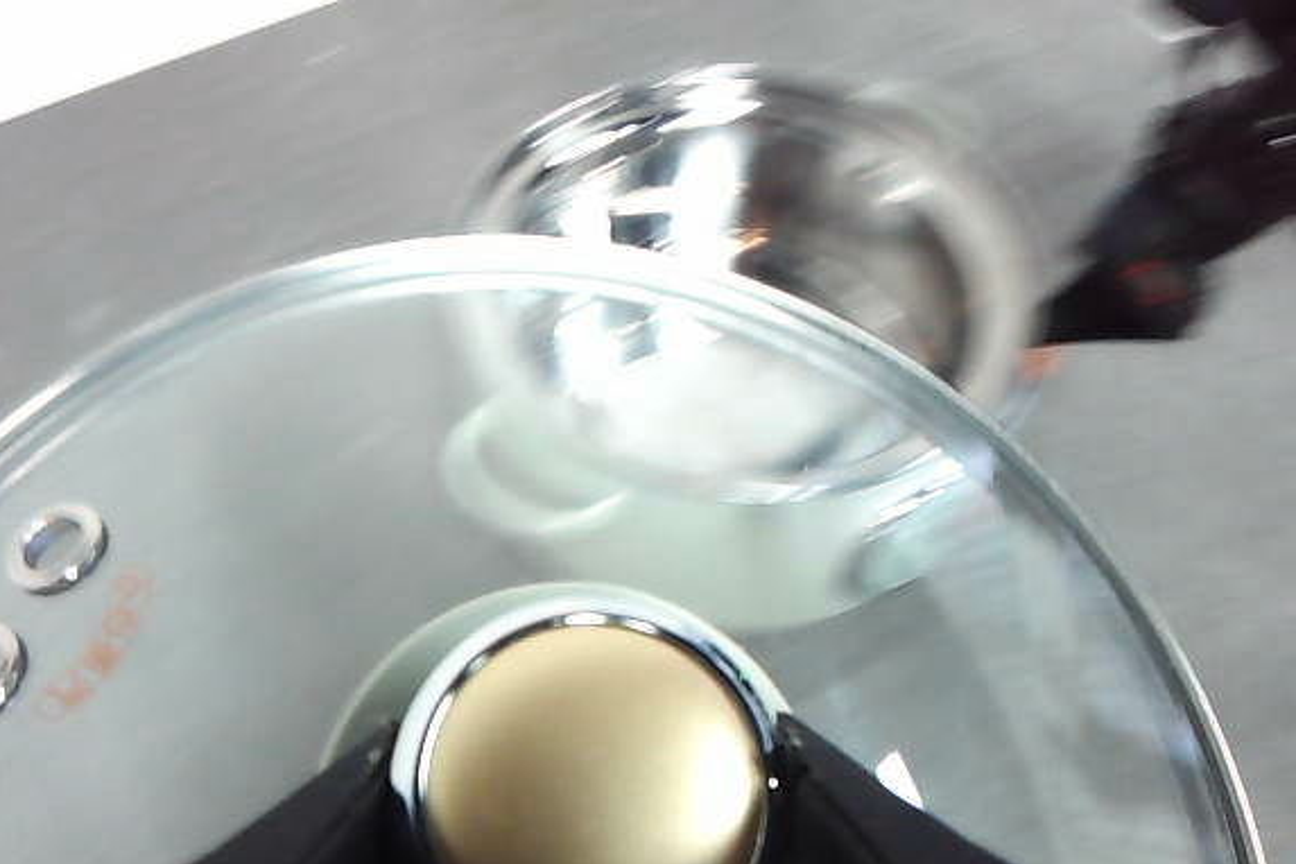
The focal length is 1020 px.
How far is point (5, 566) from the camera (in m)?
0.264
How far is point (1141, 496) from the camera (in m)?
0.525
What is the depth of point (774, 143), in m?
0.492
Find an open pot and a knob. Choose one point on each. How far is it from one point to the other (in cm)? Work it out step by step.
Open pot: at (844, 216), depth ≈ 50.5 cm
Knob: at (591, 792), depth ≈ 10.6 cm
Gap across the image ≈ 22.5 cm
Depth gap = 50.5 − 10.6 = 39.9 cm
Distance = √(gap across the image² + depth gap²) = √(22.5² + 39.9²) = 45.8 cm
